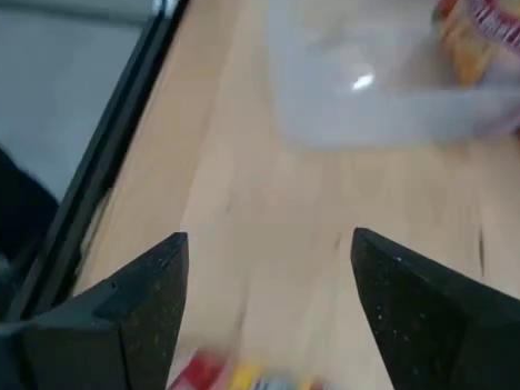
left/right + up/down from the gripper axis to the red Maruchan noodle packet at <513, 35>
You'd move 159 mm to the right and 68 mm up.

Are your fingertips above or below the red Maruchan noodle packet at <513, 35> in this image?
In the image, the fingertips are below the red Maruchan noodle packet at <513, 35>.

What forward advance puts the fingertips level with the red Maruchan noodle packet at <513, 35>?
About 141 mm.

